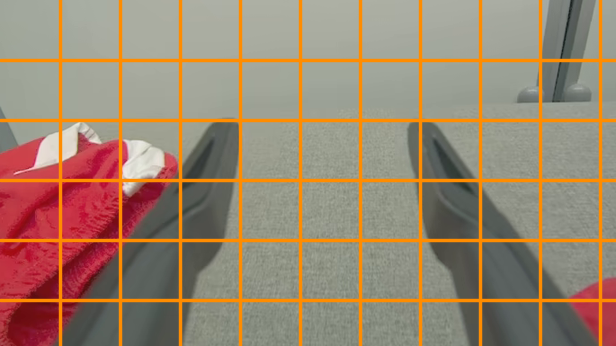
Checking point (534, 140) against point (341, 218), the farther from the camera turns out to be point (534, 140).
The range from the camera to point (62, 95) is 80.4 cm.
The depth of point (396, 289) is 23.4 cm.
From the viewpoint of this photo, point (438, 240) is 8.5 cm away.
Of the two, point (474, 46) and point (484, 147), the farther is point (474, 46).
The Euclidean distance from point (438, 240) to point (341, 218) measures 19.9 cm.
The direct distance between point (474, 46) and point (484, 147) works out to 36.5 cm.
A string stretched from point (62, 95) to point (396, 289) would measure 77.5 cm.
